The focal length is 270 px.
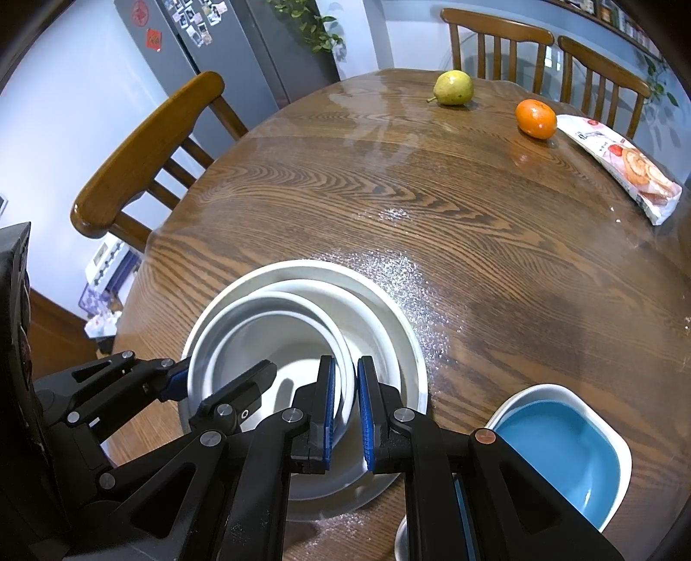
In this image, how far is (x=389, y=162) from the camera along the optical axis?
25.9 cm

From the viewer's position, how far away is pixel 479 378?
5.99 inches

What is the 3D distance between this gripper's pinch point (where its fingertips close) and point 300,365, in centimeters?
3.7

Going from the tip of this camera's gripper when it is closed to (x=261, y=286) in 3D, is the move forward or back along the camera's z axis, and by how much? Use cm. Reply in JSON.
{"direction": "forward", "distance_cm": 2.5}

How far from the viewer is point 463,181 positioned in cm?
22.6

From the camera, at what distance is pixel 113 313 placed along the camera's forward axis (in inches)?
42.83

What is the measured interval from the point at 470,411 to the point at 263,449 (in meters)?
0.136

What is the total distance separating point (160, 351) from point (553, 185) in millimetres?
445

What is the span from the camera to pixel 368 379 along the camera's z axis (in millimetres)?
98

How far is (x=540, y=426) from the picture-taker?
11.3 cm

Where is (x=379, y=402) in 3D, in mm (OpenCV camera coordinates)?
(13, 36, 86)

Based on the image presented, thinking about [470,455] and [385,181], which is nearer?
[470,455]

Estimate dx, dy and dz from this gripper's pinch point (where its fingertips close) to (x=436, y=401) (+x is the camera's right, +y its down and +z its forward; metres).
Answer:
(0.058, 0.031, 0.024)

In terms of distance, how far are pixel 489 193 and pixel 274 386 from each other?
24.6cm

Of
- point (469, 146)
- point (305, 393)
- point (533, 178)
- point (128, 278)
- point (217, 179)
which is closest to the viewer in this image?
point (305, 393)

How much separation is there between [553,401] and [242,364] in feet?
0.589

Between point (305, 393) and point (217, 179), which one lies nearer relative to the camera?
point (305, 393)

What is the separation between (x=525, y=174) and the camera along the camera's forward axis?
0.215m

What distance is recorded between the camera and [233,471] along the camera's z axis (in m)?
0.063

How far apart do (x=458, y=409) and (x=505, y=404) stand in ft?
0.112

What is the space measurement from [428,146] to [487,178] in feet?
0.263

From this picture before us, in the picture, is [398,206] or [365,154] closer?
[398,206]

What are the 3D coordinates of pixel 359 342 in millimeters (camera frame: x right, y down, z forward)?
(9, 24, 136)

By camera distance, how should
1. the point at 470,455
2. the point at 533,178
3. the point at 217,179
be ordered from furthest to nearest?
1. the point at 217,179
2. the point at 533,178
3. the point at 470,455

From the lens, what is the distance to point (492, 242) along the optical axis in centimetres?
19.2

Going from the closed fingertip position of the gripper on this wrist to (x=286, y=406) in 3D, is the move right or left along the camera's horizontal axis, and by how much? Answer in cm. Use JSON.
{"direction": "left", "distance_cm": 3.7}

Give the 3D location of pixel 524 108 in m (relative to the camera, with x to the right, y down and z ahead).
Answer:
(0.228, -0.234, 0.212)
